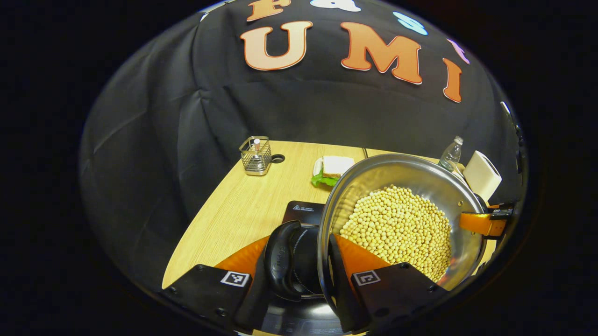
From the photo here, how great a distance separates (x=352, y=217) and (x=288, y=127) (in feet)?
1.720

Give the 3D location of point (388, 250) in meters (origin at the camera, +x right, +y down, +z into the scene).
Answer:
(0.113, 0.116, 0.133)

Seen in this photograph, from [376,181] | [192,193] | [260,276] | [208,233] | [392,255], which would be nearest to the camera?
[260,276]

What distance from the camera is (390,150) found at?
0.572 metres

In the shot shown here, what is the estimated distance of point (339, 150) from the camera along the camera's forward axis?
56.8 cm

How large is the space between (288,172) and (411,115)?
1.813 feet

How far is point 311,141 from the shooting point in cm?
63.7

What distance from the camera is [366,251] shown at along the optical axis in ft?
0.296

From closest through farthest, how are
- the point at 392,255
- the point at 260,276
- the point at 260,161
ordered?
the point at 260,276 < the point at 392,255 < the point at 260,161

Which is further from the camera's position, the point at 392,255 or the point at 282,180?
the point at 282,180

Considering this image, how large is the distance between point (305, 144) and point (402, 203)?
0.473 m

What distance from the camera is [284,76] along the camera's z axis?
0.452 m

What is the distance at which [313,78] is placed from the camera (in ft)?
1.449

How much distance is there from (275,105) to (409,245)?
63.4 cm

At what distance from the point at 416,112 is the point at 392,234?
1.871 feet

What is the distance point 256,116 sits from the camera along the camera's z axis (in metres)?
0.602

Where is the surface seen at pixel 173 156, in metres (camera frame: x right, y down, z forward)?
(-0.478, -0.057, 0.412)

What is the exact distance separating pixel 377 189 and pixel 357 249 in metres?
0.143

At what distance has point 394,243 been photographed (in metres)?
0.140

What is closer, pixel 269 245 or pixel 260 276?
pixel 260 276

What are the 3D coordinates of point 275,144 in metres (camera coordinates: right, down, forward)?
(-0.094, -0.114, 0.599)

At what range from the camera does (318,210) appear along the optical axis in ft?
0.860

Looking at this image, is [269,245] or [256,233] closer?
[269,245]
